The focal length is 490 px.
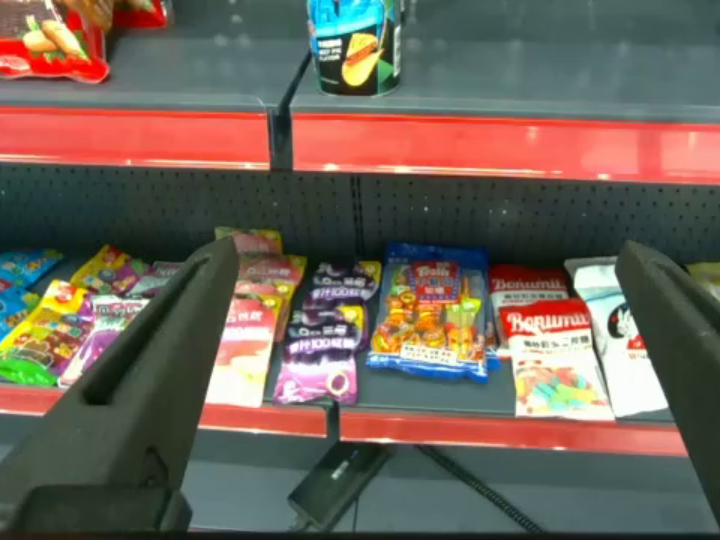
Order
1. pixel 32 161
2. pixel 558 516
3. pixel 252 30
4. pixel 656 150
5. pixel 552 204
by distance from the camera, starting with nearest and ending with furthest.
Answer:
pixel 656 150 < pixel 32 161 < pixel 252 30 < pixel 552 204 < pixel 558 516

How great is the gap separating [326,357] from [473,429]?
22.2cm

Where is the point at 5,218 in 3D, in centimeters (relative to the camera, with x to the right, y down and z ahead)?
(-60.8, -8.9, 88.5)

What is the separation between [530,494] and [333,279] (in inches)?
22.92

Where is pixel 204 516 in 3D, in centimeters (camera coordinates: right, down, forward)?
(-28.6, 45.8, 92.0)

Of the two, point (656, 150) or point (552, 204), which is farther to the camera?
point (552, 204)

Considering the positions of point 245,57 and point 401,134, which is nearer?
point 401,134

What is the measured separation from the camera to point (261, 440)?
101.4cm

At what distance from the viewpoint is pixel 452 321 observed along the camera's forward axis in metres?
0.70

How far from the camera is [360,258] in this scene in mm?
841

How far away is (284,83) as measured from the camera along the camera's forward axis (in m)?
0.40

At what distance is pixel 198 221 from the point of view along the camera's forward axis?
0.84m

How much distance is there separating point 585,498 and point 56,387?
930 millimetres

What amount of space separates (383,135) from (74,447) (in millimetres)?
312

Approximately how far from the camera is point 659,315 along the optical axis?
10.6 cm

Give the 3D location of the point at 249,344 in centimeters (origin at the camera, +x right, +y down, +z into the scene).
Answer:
(-15.6, 10.6, 71.0)

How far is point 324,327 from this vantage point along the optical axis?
73.0cm

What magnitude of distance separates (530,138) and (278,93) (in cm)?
19.2

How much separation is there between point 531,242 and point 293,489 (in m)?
0.63

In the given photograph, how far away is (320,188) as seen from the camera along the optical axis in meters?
0.78

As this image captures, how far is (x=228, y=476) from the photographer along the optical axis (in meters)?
0.97

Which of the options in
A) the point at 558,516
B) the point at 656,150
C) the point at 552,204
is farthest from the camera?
the point at 558,516

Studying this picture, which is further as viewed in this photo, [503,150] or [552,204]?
[552,204]
